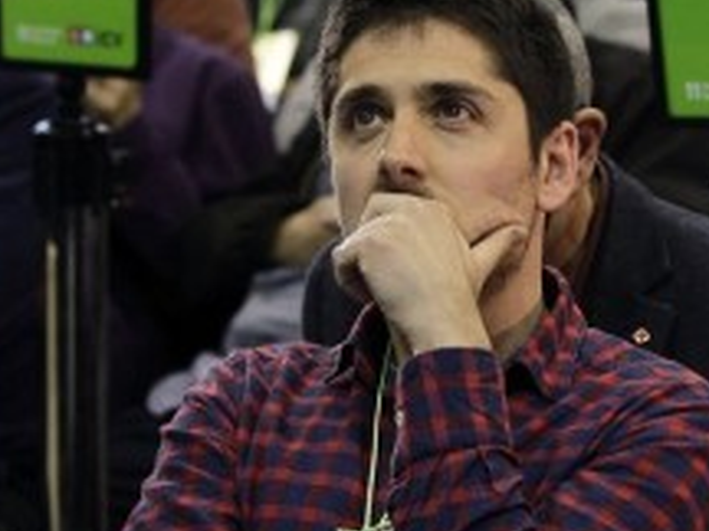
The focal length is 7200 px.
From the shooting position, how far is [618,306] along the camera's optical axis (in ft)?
25.6

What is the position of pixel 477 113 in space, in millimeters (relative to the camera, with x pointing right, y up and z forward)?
(122, 151, 7122)

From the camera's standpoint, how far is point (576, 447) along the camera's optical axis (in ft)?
22.4

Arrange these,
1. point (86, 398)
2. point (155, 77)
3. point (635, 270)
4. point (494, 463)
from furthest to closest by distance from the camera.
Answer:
1. point (155, 77)
2. point (86, 398)
3. point (635, 270)
4. point (494, 463)

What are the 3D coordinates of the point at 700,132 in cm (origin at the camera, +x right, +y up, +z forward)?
(50, 19, 1048)

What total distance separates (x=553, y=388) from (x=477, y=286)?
130 mm

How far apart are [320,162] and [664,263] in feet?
12.6

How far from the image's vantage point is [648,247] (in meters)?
7.86

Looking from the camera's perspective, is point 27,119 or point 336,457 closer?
point 336,457

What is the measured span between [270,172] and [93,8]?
2.20m

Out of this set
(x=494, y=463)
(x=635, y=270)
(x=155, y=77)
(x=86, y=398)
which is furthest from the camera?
(x=155, y=77)

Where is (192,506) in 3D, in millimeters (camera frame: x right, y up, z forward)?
(-158, -234, 6976)

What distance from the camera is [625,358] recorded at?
23.2ft

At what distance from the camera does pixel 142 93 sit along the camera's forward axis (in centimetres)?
1192

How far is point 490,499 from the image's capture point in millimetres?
6521

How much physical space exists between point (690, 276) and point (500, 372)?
43.4 inches

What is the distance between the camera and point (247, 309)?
11.3m

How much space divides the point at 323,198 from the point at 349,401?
14.3 ft

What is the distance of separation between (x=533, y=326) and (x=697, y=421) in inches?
12.2

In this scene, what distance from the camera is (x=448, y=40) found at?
23.4 ft

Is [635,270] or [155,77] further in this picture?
[155,77]

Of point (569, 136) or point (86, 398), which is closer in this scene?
point (569, 136)

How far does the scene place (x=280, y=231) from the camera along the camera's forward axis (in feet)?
37.6
